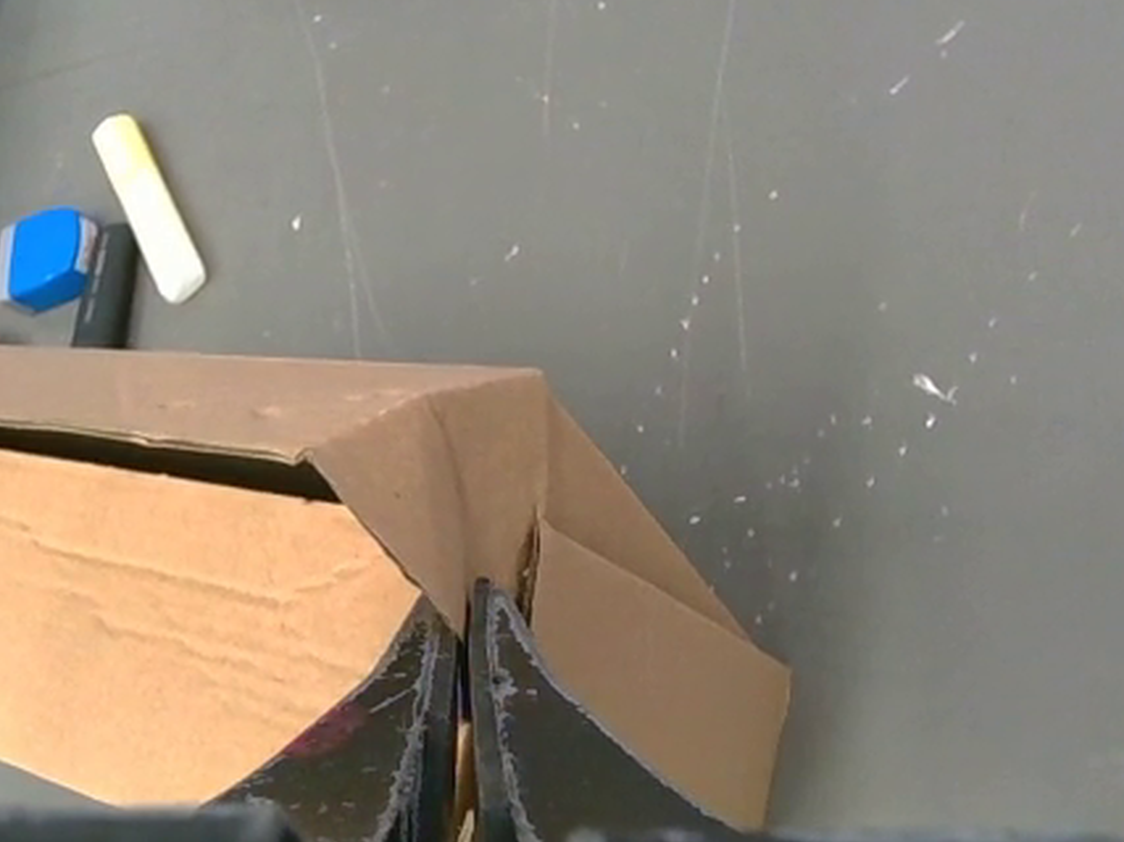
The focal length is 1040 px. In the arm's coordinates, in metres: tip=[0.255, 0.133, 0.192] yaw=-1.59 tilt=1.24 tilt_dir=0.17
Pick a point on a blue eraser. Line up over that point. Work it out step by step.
Blue eraser: at (48, 246)
Where the gripper would land: (608, 659)
Error right in the picture ≈ -0.324 m
Error up in the picture ≈ 0.232 m
Picture right, in the arm's axes = (cos(yaw), sin(yaw)) = (cos(-1.59), sin(-1.59)) = (-0.019, -1.000)
Picture up, in the arm's axes = (-sin(yaw), cos(yaw)) = (1.000, -0.019)
Move = error right × picture right + error up × picture up = -0.324 × (-0.019, -1.000) + 0.232 × (1.000, -0.019) = (0.238, 0.320) m
New position = tip + move = (0.255, 0.133) + (0.238, 0.320) = (0.493, 0.453) m
Distance to move = √(0.238² + 0.320²) = 0.399 m
Lined up already (within 0.02 m)? 0.399 ≥ 0.02, so no
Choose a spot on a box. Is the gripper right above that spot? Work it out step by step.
Box: at (111, 569)
Where the gripper would land: (608, 659)
Error right in the picture ≈ -0.085 m
Error up in the picture ≈ 0.017 m
Picture right, in the arm's axes = (cos(yaw), sin(yaw)) = (cos(-1.59), sin(-1.59)) = (-0.019, -1.000)
Picture up, in the arm's axes = (-sin(yaw), cos(yaw)) = (1.000, -0.019)
Move = error right × picture right + error up × picture up = -0.085 × (-0.019, -1.000) + 0.017 × (1.000, -0.019) = (0.019, 0.085) m
New position = tip + move = (0.255, 0.133) + (0.019, 0.085) = (0.274, 0.218) m
Distance to move = √(0.019² + 0.085²) = 0.087 m
Lined up (within 0.02 m)? 0.087 ≥ 0.02, so no
